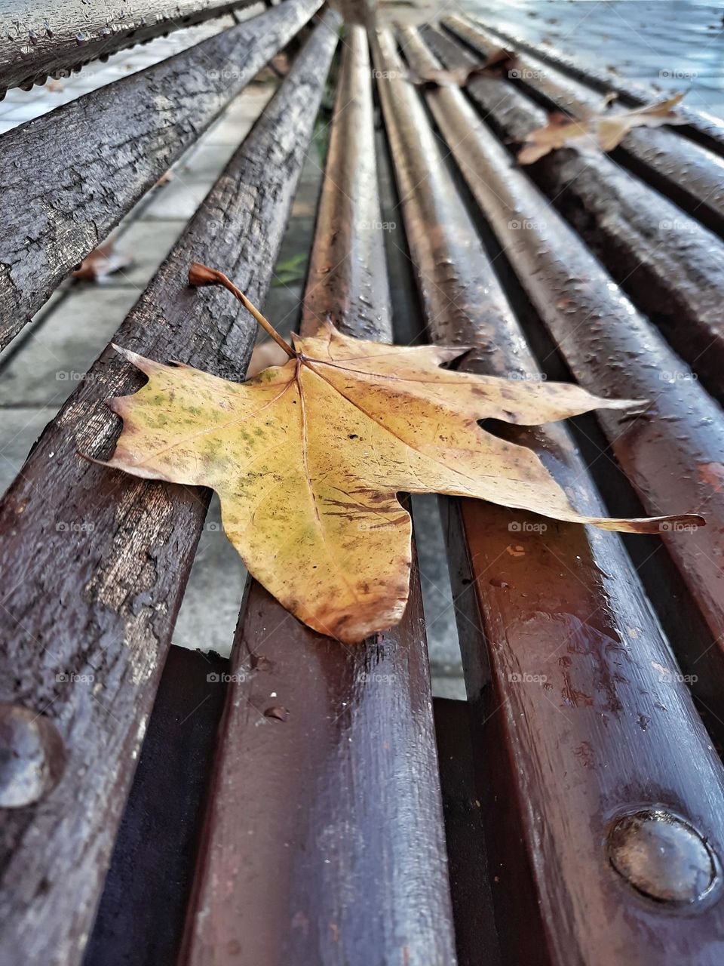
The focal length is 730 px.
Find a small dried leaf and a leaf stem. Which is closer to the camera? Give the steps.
Small dried leaf: at (595, 128), depth ≈ 45.8 cm
Leaf stem: at (227, 283), depth ≈ 24.5 cm
Depths: 24.5 < 45.8
Closer to the camera: leaf stem
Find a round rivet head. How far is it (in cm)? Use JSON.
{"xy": [662, 856], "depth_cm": 14.8}
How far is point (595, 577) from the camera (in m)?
0.197
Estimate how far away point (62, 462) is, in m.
0.187
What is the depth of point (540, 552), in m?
0.202
